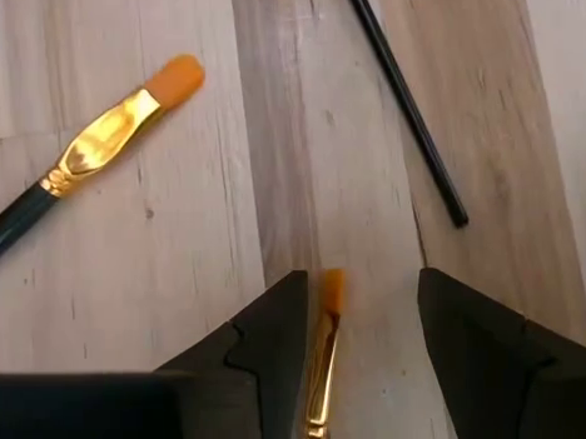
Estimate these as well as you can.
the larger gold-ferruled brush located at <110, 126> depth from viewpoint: 0.115 metres
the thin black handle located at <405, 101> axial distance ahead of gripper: 0.028 metres
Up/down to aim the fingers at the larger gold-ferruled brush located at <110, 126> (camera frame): up
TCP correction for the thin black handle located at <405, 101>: right: 0.011 metres, up: 0.045 metres
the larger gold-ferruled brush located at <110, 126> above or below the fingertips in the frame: above
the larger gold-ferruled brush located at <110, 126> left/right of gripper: left
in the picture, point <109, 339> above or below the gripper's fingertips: below
